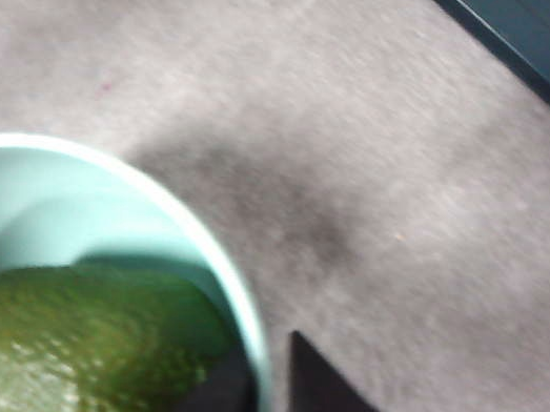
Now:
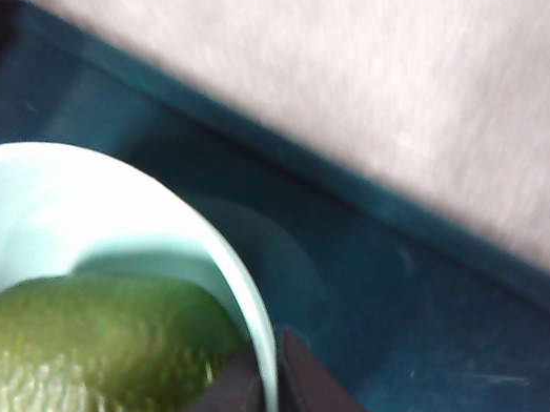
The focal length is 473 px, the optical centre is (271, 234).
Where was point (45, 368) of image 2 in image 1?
moved
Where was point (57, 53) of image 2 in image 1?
out of view
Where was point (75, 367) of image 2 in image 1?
moved
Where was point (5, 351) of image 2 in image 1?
moved
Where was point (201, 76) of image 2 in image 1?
out of view
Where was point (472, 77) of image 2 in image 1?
out of view
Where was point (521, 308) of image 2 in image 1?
out of view
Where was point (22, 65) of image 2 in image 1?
out of view
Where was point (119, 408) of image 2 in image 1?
moved
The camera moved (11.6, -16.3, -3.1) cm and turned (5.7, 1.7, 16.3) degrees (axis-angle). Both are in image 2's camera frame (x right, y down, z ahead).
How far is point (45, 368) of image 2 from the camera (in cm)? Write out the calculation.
Same point in image 1: it moved, so can't triangulate
Depth ~ 11.5 cm
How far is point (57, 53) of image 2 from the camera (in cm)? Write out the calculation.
Same point in image 1: out of view, so can't triangulate
Depth ~ 17.9 cm
